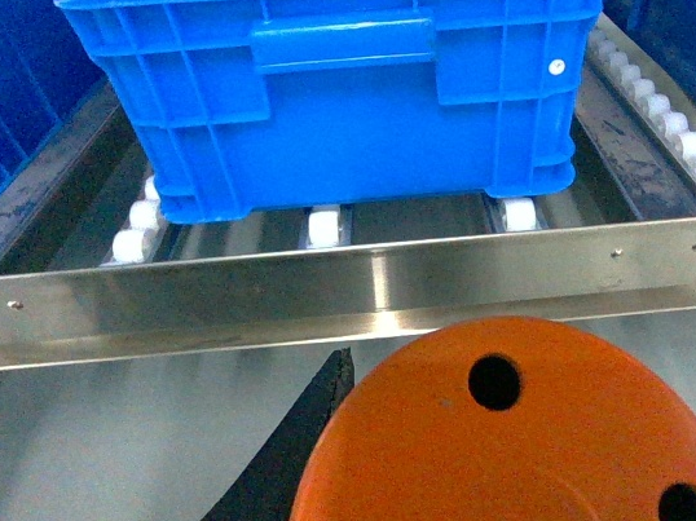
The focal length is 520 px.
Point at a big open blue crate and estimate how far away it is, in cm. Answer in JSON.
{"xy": [339, 70], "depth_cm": 31.8}
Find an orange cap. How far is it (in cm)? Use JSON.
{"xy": [506, 431], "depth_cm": 6.7}
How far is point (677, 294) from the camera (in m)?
0.370
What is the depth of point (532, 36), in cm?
31.5
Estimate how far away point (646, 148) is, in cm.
40.7
